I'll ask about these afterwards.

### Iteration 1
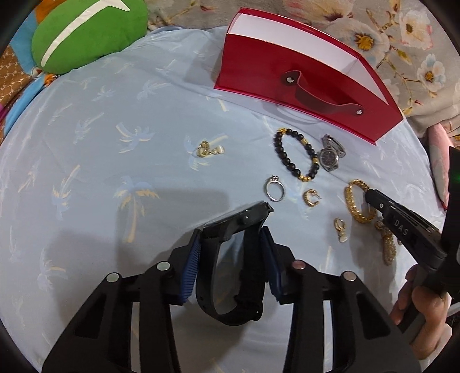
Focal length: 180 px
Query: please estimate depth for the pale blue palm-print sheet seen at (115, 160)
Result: 146 mm
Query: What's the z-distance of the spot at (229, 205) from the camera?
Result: 147 mm
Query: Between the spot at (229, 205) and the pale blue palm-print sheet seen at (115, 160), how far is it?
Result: 118 mm

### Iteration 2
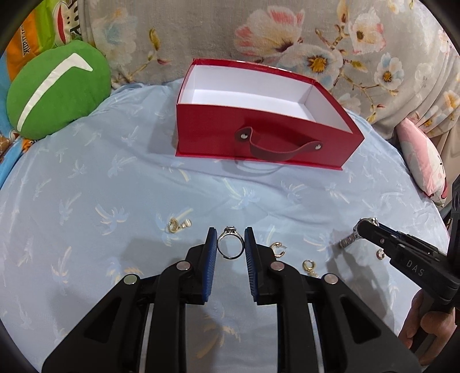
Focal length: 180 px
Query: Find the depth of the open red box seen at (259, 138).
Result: 245 mm
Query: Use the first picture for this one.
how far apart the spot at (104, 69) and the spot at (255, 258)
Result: 416 mm
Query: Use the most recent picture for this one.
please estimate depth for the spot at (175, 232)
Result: 181 mm
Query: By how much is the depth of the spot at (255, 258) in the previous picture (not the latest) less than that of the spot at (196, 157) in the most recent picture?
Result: 156 mm
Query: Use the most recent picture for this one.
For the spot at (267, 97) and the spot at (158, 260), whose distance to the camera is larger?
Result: the spot at (267, 97)
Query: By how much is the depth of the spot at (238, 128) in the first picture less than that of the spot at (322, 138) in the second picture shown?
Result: 61 mm
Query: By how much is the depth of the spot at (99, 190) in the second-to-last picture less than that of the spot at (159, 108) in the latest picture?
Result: 217 mm
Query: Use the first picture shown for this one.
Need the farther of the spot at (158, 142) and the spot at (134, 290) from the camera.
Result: the spot at (158, 142)
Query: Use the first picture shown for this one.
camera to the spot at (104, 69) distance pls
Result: 231 mm
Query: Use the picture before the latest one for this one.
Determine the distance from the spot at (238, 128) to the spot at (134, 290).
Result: 180 mm
